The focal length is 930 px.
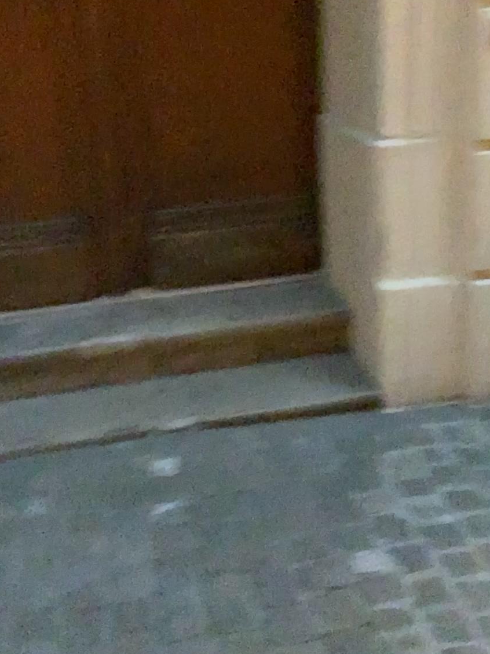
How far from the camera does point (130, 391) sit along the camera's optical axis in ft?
9.07

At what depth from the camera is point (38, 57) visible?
2.70 m

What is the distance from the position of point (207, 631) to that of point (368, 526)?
49 centimetres

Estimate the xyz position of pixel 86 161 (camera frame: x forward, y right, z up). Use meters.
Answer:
(2.85, -0.50, 0.51)

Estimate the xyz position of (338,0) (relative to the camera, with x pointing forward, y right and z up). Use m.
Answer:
(2.66, 0.28, 0.96)

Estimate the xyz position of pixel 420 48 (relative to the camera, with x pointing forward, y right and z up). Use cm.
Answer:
(239, 47, 73)

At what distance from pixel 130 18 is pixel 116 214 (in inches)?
24.1

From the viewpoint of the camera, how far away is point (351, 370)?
2852 mm

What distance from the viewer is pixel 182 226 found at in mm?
2989

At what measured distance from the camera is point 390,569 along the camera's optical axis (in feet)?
6.81

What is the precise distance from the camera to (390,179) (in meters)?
2.50

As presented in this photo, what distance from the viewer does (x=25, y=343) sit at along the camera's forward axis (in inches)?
110

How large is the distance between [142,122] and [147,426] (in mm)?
938

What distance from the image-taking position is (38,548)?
7.09 feet

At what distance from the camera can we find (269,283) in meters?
3.06

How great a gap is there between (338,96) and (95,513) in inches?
53.7

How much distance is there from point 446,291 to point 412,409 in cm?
36
